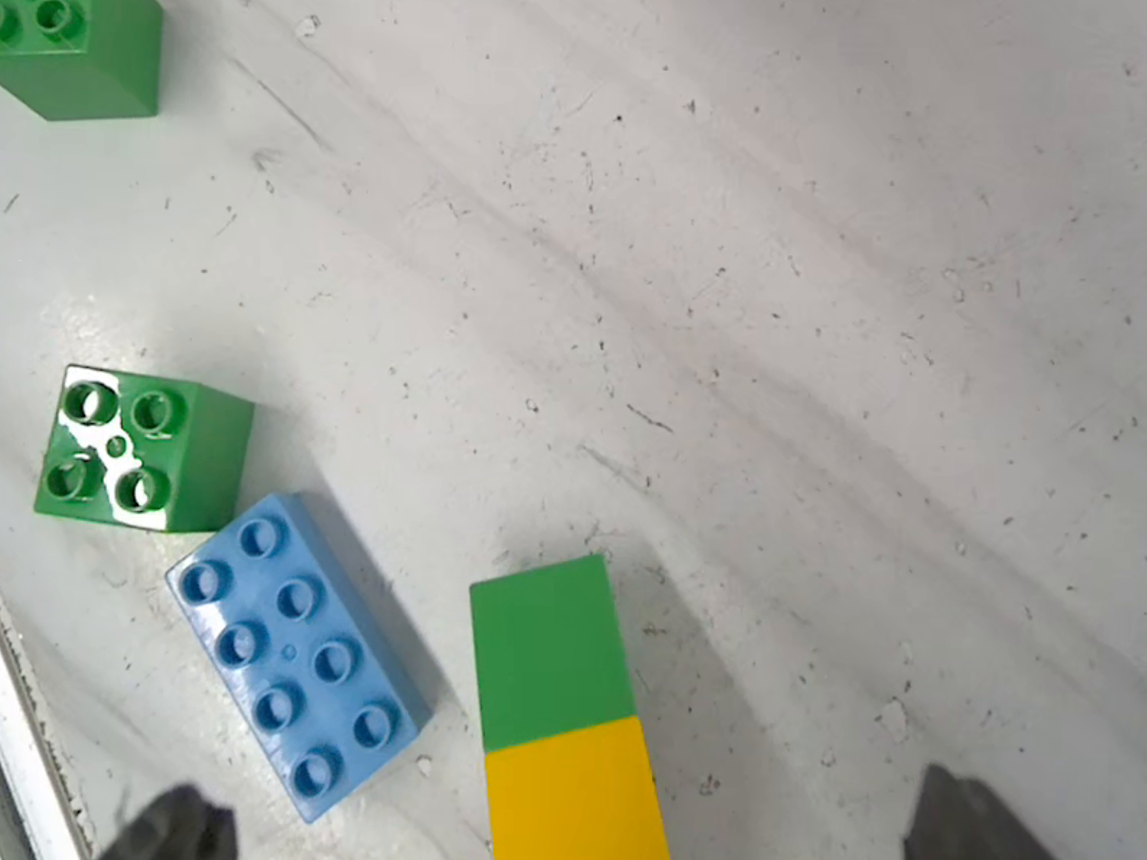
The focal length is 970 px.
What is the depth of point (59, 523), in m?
0.251
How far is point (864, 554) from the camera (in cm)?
24.5
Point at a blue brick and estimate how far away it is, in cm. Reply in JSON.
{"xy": [332, 707], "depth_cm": 22.1}
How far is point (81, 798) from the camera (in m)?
0.236
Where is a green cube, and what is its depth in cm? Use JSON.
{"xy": [62, 22], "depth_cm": 23.5}
